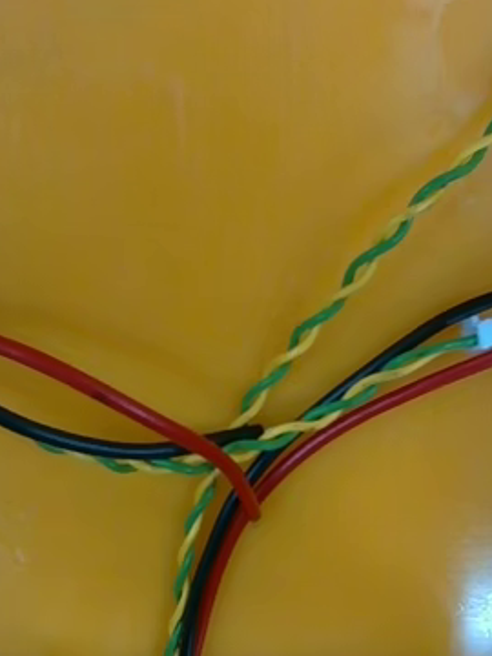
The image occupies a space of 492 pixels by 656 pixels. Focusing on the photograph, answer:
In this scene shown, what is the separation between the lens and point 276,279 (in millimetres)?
86

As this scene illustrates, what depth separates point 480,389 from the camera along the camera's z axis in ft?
0.30

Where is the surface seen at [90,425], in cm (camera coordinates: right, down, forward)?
(-2.0, 1.2, 9.0)

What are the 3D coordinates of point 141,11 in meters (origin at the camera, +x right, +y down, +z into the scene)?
(-0.011, -0.033, 0.078)

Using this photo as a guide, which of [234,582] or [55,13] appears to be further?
[234,582]

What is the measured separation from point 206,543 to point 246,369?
0.084 feet

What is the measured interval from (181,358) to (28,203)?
0.082ft

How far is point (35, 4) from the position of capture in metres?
0.08

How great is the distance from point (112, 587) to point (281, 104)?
0.218 ft

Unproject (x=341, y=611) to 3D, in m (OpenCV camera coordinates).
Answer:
(0.014, 0.041, 0.100)

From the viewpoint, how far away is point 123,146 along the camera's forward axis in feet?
0.27

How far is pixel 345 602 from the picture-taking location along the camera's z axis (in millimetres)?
100

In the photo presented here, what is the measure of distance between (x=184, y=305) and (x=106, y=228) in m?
0.01

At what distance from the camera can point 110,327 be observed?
0.09m

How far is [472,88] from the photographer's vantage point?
81 millimetres

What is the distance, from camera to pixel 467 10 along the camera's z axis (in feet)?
0.26

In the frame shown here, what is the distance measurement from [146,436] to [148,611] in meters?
0.03

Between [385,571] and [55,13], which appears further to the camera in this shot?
[385,571]

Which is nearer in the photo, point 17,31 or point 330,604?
point 17,31

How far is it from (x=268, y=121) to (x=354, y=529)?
0.05 meters

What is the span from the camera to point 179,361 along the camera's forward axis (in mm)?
89
